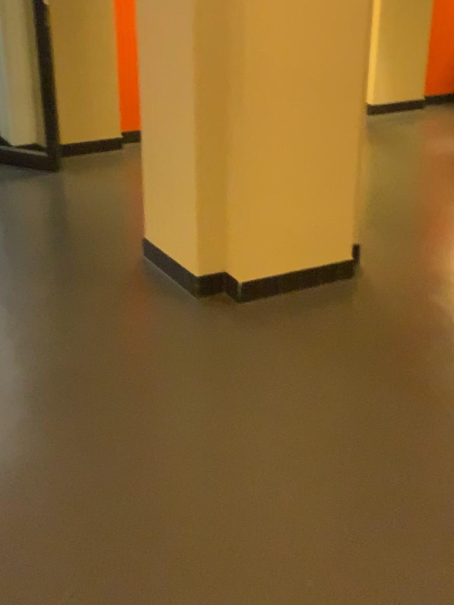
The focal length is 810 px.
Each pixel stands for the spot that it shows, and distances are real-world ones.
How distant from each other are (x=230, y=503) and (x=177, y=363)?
775mm

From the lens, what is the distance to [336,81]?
3135 mm

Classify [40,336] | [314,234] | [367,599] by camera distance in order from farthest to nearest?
[314,234] → [40,336] → [367,599]

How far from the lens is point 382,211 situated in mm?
4380

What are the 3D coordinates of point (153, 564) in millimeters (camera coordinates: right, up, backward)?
(-173, -620, -1966)

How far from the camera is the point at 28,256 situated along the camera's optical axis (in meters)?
3.76

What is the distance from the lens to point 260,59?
2947mm

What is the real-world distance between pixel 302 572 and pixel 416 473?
0.52m

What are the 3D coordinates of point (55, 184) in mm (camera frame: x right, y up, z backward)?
(-1031, 709, -4845)

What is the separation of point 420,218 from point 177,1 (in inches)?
74.4

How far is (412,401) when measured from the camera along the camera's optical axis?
264 centimetres

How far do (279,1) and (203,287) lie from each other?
1.18 metres

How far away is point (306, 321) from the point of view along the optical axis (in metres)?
3.15

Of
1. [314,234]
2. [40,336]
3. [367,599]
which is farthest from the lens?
[314,234]

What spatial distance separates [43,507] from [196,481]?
0.41 m

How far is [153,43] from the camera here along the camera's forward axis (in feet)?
10.4

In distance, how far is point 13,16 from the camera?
15.5 ft

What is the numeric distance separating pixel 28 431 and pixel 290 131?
1.50m

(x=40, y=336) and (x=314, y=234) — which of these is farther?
(x=314, y=234)

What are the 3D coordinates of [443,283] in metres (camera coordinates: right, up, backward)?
(0.92, 0.08, -3.48)

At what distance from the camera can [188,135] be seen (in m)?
3.17
